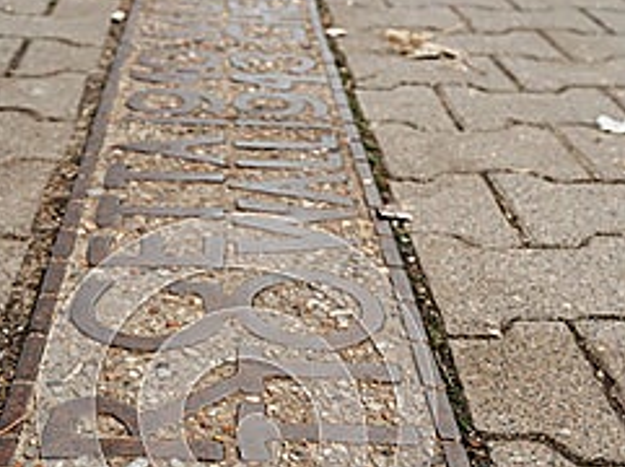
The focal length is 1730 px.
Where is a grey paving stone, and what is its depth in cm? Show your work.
Pixel: (473, 151)
Endpoints: (379, 146), (584, 169)
Apparent size = sqrt((584 - 379)**2 + (169 - 146)**2) = 206 px
Physical size ~ 19.0 cm
Distance = focal length * physical size / apparent size = 1730 * 19.0 / 206 = 159.6 cm
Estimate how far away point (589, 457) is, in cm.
115.6
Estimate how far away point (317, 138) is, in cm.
160.5
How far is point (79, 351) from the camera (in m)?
1.236
